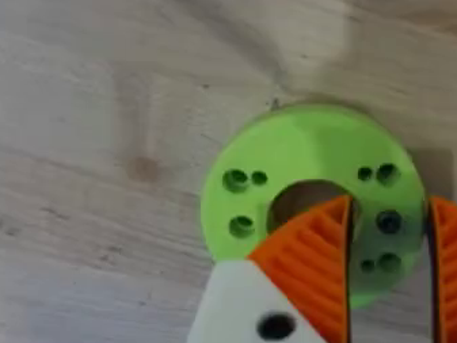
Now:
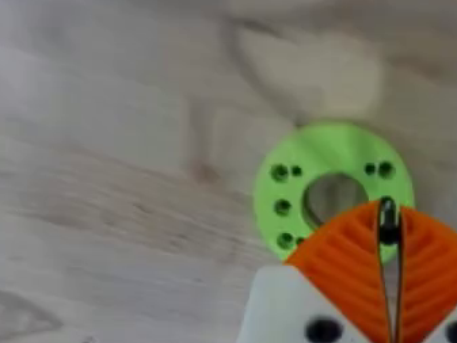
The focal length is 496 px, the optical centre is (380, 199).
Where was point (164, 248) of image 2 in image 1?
[93, 265]
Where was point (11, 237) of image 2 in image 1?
out of view
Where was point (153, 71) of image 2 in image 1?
[52, 19]
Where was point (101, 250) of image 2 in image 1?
[5, 266]
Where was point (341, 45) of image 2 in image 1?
out of view
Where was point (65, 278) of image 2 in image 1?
out of view
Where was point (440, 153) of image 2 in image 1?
out of view
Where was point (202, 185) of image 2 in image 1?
[138, 184]
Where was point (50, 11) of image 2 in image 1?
out of view
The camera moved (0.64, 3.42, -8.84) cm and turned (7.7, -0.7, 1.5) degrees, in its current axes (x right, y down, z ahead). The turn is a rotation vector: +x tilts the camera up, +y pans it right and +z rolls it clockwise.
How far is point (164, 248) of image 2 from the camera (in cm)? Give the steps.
Match in image 1: (93, 265)
Lens distortion: small
Corrected for the turn = (93, 265) rotated by (-7.7, 0.7, -1.5) degrees = (96, 341)
Disparity in y = 341 − 248 = 93 px
Pixels from centre = 341 − 199 = 142 px
Depth = (focal length × move down − pixels from centre × move ahead) / disparity = (496 × 3.42 − 142 × (-8.84)) / 93 = (1696.32 − (-1255.28)) / 93 = 2951.6 / 93 = 31.7 cm
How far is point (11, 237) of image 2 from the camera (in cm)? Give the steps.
Match in image 1: out of view, so can't triangulate
Estimated depth ≈ 30.6 cm
